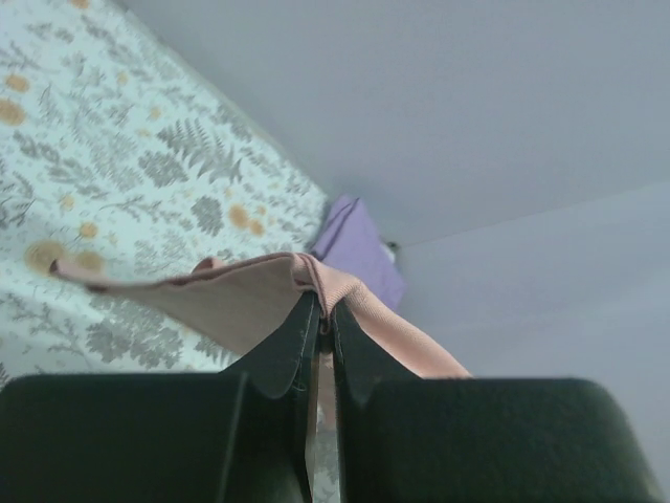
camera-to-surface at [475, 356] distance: 34 inches
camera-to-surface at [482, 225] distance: 39 inches
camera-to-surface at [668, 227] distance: 30 inches
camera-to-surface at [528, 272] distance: 35 inches
